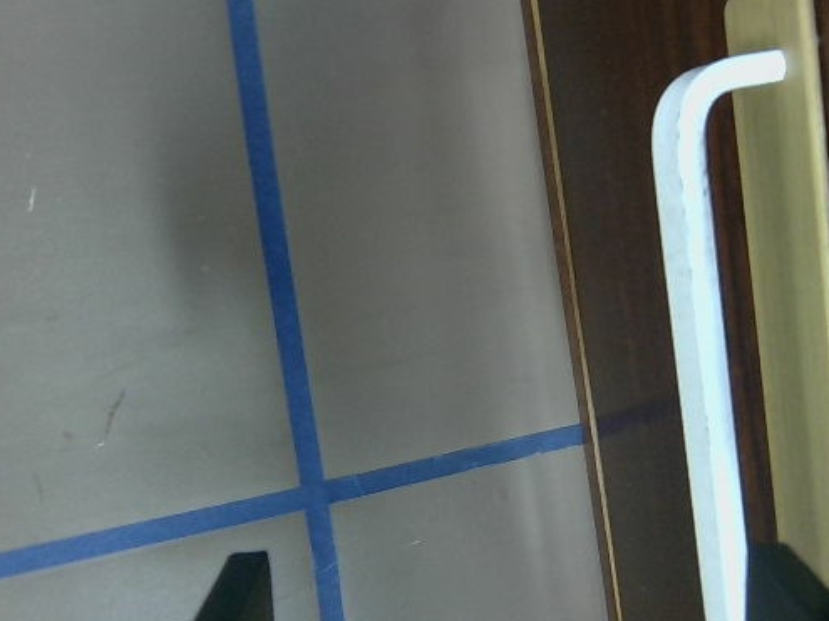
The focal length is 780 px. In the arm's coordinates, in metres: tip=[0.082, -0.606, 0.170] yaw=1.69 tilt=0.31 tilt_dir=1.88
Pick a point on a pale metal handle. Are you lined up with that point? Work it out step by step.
Pale metal handle: pixel (679, 141)
Where the gripper would land: (354, 402)
Offset right in the image ≈ 0.049 m
Offset up in the image ≈ 0.089 m
Image right, in the arm's axes = (cos(yaw), sin(yaw)) = (cos(1.69), sin(1.69)) = (-0.119, 0.993)
Image up, in the arm's axes = (-sin(yaw), cos(yaw)) = (-0.993, -0.119)
Move = offset right × image right + offset up × image up = 0.049 × (-0.119, 0.993) + 0.089 × (-0.993, -0.119) = (-0.094, 0.038) m
Goal = tip + move = (0.082, -0.606) + (-0.094, 0.038) = (-0.012, -0.568) m
Distance to move = √((-0.094)² + 0.038²) = 0.101 m
Lined up (within 0.02 m)? 0.101 ≥ 0.02, so no
